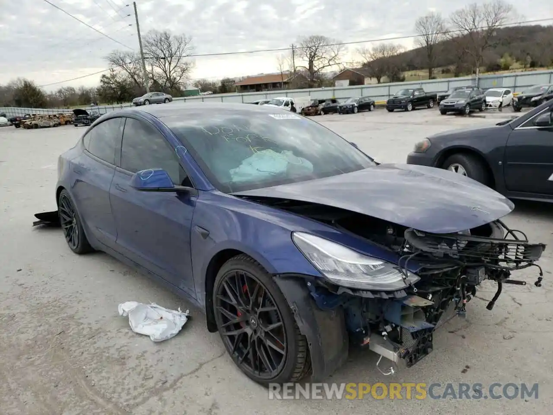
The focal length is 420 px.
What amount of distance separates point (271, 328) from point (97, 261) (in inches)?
113

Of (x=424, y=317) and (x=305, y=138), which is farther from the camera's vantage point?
(x=305, y=138)

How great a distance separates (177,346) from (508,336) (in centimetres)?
221

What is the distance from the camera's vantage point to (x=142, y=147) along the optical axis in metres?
3.37

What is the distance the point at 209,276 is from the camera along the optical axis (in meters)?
2.61

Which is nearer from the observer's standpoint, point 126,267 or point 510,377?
point 510,377

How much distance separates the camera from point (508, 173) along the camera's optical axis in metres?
5.18

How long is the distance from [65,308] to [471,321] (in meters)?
3.17

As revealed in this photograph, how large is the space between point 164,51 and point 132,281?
7303cm

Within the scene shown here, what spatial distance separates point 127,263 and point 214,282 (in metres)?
1.32

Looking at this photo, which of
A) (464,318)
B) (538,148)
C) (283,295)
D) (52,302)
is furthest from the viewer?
(538,148)

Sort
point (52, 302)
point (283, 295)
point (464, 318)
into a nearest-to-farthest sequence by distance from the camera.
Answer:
point (283, 295), point (464, 318), point (52, 302)

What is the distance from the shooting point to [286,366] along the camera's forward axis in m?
2.20

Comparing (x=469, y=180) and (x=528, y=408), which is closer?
(x=528, y=408)

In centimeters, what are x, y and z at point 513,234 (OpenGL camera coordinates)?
(145, -16, -255)

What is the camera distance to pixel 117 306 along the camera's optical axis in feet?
11.3

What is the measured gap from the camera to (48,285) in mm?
3934

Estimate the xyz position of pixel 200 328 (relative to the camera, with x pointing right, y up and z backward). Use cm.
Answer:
(-55, -88, -304)

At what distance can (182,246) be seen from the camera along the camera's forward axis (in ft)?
9.08

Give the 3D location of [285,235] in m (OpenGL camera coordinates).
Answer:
(0.05, -0.15, -2.15)

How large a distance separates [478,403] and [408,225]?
1.03 m

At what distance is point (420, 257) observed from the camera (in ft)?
6.98

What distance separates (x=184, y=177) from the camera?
9.37 feet
